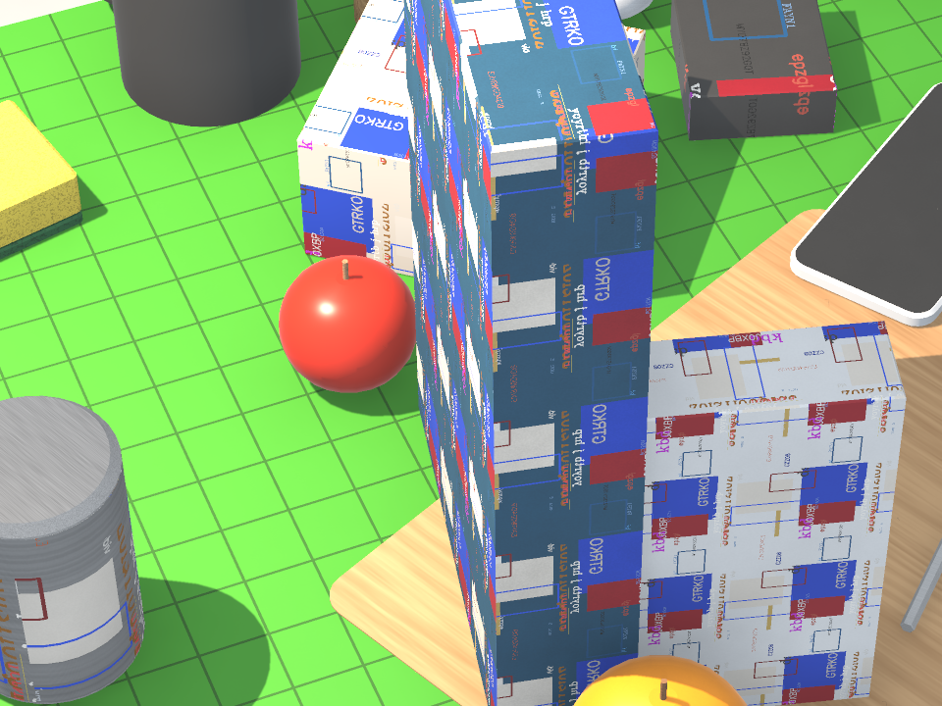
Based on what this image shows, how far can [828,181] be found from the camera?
1482 millimetres

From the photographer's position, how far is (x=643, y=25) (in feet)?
5.124

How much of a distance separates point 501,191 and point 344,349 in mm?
327

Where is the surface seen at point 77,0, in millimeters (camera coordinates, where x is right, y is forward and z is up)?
(-316, 2536, 283)

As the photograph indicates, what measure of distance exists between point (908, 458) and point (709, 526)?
0.203m

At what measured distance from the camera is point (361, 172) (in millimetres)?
1403

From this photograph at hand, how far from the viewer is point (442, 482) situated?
1328 millimetres

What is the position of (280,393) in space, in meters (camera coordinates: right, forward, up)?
(-0.084, 1.392, -0.018)

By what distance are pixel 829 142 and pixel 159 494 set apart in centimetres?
37.4

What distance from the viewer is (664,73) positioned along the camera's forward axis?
1.537 meters

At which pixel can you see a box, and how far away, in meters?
[770, 506], 1.179 meters

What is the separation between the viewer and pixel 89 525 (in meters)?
1.208

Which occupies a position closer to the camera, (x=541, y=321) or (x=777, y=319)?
(x=541, y=321)

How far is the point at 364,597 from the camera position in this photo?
1.310 metres

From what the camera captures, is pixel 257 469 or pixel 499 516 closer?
pixel 499 516

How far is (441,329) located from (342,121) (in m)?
0.192

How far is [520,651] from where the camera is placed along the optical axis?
1212 millimetres

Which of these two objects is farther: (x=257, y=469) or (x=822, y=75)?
(x=822, y=75)
